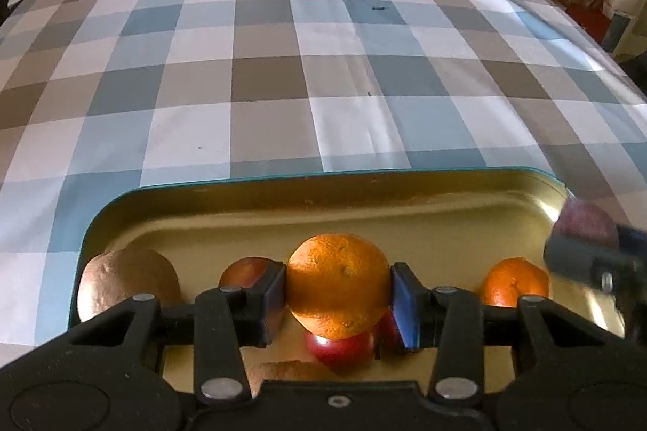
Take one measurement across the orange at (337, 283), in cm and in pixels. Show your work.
Physical span: about 3.9 cm
Opposite edges: (337, 234), (337, 339)
Apparent span = 339 - 234 = 105 px
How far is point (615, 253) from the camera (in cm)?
12.8
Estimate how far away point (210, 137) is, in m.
0.283
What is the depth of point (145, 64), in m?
0.333
